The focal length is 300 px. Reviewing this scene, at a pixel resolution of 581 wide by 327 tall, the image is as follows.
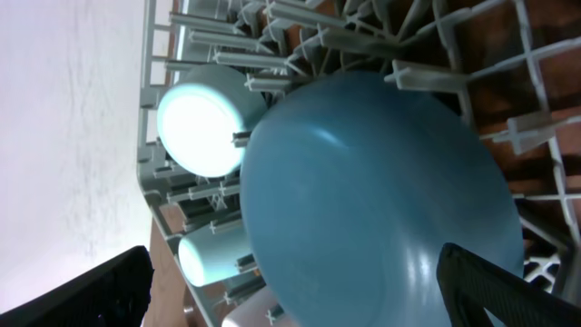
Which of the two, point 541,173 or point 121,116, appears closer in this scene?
point 541,173

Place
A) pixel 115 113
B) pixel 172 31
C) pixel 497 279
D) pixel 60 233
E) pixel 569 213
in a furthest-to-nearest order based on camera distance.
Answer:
pixel 60 233 > pixel 115 113 > pixel 172 31 > pixel 569 213 > pixel 497 279

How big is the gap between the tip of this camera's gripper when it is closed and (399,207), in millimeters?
65

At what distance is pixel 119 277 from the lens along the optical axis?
77 millimetres

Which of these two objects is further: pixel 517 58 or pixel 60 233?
pixel 60 233

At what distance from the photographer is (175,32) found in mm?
372

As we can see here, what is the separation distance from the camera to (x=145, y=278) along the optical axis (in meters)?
0.091

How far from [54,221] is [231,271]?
0.523 metres

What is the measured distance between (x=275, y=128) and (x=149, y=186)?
0.353m

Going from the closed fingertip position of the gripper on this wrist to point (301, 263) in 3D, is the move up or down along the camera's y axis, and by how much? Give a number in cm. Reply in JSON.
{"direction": "down", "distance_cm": 2.9}

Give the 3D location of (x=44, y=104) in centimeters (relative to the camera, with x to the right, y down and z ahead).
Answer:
(-40.6, -9.5, 48.6)

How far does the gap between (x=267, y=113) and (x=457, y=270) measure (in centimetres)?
14.2

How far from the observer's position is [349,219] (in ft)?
0.498

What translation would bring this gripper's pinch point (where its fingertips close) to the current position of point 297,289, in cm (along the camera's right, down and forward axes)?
(0.6, 4.8, 9.6)

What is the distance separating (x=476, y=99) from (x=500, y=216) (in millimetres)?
79

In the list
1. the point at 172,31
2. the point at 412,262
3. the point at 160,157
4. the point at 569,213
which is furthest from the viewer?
the point at 160,157

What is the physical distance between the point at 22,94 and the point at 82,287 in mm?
557

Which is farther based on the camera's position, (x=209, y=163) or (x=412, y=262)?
(x=209, y=163)

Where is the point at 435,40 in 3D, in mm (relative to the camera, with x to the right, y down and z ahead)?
(96, -79, 191)

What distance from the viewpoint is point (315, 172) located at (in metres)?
0.162

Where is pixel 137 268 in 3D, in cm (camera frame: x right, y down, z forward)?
(-4.4, 3.1, 8.6)

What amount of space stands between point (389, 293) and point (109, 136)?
608 mm

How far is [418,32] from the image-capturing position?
190 millimetres

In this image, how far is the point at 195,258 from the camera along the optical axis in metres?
0.307

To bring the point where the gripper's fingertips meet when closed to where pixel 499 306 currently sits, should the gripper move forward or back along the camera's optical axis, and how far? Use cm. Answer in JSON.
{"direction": "back", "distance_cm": 2.6}

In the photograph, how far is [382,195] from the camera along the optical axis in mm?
136

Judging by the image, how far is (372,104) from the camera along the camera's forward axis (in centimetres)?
14.9
